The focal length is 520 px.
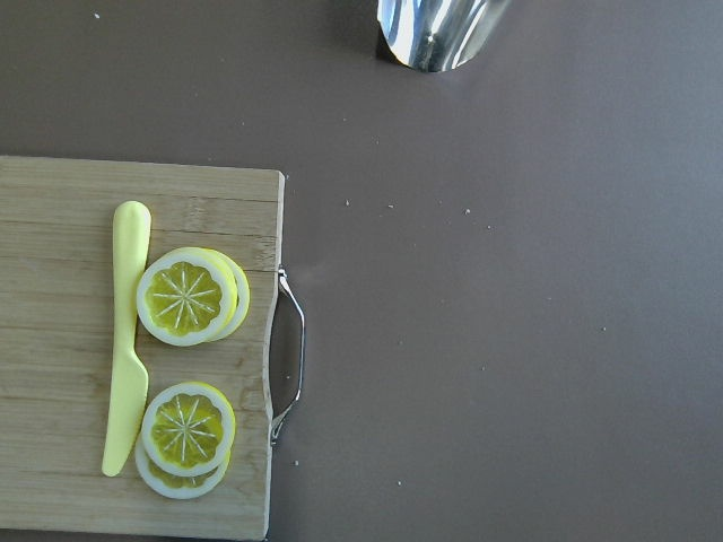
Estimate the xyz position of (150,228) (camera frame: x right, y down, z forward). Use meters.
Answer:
(-0.134, -0.026, 0.331)

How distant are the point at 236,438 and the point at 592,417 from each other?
9.34 inches

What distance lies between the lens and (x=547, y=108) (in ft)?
1.154

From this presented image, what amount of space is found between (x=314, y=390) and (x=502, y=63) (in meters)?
0.253

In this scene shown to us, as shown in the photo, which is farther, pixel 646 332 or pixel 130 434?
pixel 646 332

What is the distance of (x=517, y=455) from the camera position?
1.158ft

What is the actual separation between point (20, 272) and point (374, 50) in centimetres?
27.1

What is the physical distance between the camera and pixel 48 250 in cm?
33.2

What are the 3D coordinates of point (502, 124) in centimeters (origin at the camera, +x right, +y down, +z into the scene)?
(9.4, -9.7, 35.2)

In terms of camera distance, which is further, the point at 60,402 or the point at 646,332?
the point at 646,332

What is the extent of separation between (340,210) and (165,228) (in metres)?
0.113

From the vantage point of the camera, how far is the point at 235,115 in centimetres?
34.9

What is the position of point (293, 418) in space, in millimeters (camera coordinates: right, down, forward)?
(-47, 100, 350)

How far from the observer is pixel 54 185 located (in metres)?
0.332

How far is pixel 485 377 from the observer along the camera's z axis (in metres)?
0.352

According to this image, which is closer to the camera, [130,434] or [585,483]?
[130,434]

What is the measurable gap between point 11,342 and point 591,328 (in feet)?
1.243

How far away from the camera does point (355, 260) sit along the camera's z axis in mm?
351

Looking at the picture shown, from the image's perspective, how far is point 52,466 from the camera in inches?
13.11

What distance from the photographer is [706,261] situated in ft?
1.162

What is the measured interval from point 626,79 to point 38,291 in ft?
1.346
